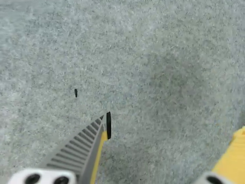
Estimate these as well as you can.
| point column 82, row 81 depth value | 28 centimeters |
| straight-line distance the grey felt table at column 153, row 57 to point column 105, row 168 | 20 centimeters |
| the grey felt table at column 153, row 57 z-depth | 30 centimeters |
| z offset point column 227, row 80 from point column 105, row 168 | 5 centimeters |
